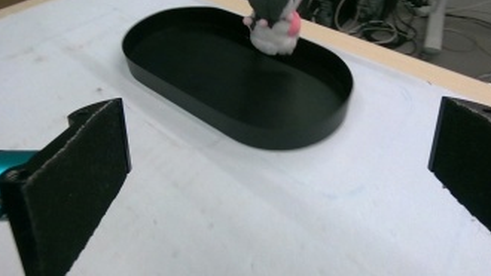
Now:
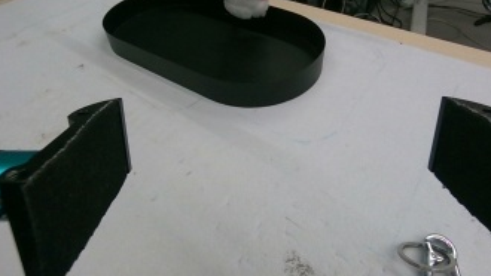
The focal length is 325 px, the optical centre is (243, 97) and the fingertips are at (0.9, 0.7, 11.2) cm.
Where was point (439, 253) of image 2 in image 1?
out of view
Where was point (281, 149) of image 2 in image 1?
[306, 202]
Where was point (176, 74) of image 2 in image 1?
[196, 108]
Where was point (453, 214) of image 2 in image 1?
out of view
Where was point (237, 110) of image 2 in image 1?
[259, 153]
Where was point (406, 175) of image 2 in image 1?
[439, 244]
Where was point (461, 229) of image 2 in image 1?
out of view
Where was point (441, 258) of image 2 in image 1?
out of view
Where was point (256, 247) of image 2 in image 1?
out of view
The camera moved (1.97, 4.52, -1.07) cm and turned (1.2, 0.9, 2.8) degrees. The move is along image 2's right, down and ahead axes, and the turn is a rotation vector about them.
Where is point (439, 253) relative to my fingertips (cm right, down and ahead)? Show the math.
Same point in image 1: out of view, so can't triangulate
Estimated depth ≈ 19.3 cm
Right of the camera ≈ 11.8 cm
Down from the camera ≈ 9.4 cm
From the fingertips = (right, down, depth) − fingertips = (11.8, 9.4, 19.3) − (0.9, 0.7, 11.2) = (10.9, 8.7, 8.1) cm
Between the fingers? no
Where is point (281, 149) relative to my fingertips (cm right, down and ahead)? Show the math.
Same point in image 1: (306, 202)
Lens distortion: small
With the camera's turn undone = (306, 202) rotated by (-1.2, -0.9, -2.8) degrees = (306, 206)
Shift in y = 206 − 149 = 57 px
Pixels from centre = 206 − 97 = 109 px
Depth = (focal length × move down − pixels from centre × move ahead) ÷ shift = (325 × 4.52 − 109 × (-1.07)) ÷ 57 = (1469 − (-116.63)) ÷ 57 = 1585.63 ÷ 57 = 27.8 cm
Right of the camera = (x − centre x) × depth ÷ focal length = (281 − 243) × 27.8 ÷ 325 = 3.3 cm
Down from the camera = (y − centre y) × depth ÷ focal length = (149 − 97) × 27.8 ÷ 325 = 4.4 cm
From the fingertips = (right, down, depth) − fingertips = (3.3, 4.4, 27.8) − (0.9, 0.7, 11.2) = (2.4, 3.7, 16.6) cm
Between the fingers? no
